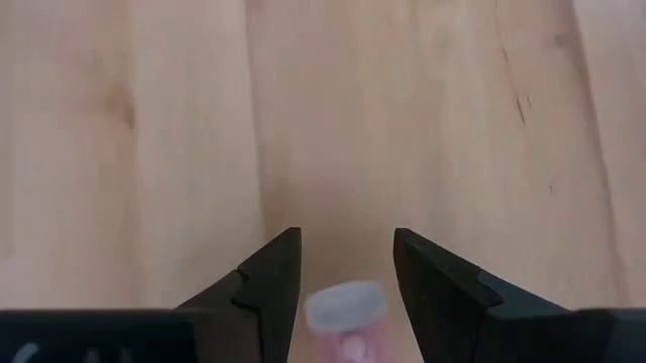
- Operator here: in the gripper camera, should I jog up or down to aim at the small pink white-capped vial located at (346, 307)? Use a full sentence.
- Judging by the wrist camera, the tool tip reaches alignment with the small pink white-capped vial located at (346, 307) by moving down.
